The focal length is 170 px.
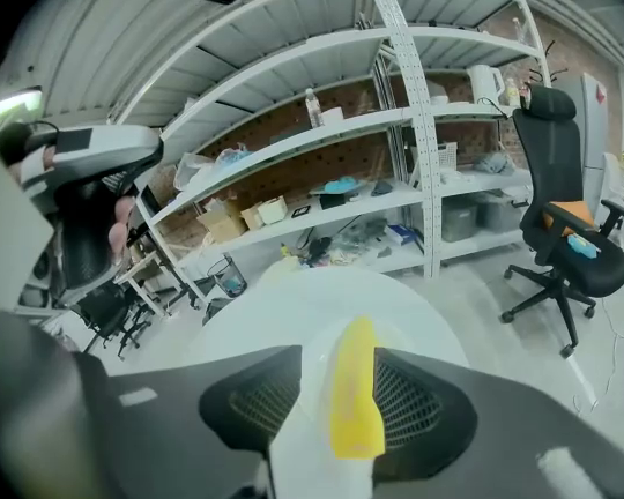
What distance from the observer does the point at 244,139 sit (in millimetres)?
1345

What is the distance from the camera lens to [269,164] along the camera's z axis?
138.2 cm

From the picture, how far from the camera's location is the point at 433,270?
3.079ft

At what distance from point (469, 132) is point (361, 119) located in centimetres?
113.9

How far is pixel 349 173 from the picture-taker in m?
1.351

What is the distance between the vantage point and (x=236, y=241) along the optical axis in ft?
3.642

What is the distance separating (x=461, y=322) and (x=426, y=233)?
1.726ft

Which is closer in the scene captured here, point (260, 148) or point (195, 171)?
point (195, 171)

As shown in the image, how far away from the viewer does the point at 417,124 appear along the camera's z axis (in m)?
0.608

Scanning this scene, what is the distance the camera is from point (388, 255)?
107.3 centimetres

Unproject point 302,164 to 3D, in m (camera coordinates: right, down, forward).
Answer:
(-0.092, -0.703, 1.386)

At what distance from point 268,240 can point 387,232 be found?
1.103m

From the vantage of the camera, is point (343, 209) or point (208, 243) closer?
point (343, 209)

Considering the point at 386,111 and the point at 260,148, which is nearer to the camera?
the point at 386,111

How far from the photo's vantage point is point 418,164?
2.307 feet

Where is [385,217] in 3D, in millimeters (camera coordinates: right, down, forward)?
(612, -276, 1375)

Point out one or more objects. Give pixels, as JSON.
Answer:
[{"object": "round white table", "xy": [266, 305]}, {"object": "black office chair", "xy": [566, 259]}, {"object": "yellow corn cob", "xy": [356, 397]}]

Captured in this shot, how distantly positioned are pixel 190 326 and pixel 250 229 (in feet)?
4.252
